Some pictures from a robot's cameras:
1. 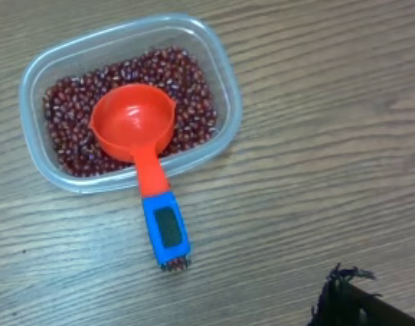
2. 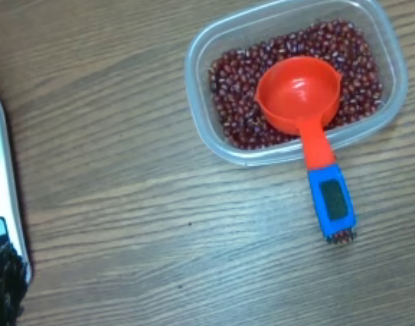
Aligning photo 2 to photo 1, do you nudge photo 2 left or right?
Left
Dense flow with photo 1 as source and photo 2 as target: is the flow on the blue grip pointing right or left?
Right
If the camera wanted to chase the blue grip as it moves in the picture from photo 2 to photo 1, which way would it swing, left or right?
Left
